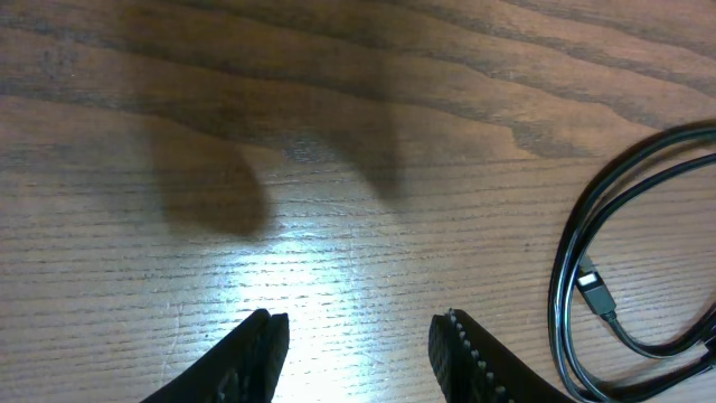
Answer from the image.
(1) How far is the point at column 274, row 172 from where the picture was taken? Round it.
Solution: approx. 11 cm
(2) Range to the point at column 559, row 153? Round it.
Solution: approx. 14 cm
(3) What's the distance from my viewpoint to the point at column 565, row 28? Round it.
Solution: approx. 12 cm
